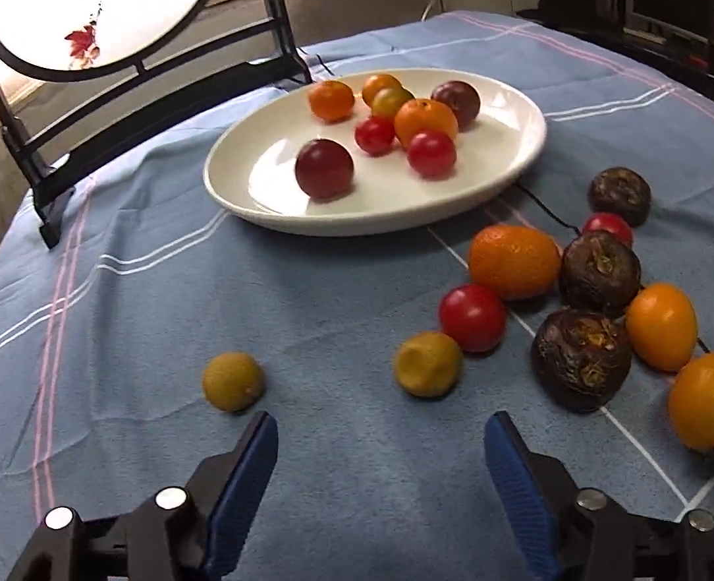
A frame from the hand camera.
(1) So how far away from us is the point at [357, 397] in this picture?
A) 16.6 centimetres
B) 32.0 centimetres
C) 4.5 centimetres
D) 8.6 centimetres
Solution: A
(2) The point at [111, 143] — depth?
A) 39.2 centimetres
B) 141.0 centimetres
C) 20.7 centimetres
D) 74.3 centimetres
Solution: A
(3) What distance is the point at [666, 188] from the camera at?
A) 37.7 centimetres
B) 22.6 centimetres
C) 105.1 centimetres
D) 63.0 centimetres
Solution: B
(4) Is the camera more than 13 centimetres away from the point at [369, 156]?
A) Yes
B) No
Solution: A
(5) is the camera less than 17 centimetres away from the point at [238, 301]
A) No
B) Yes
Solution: A
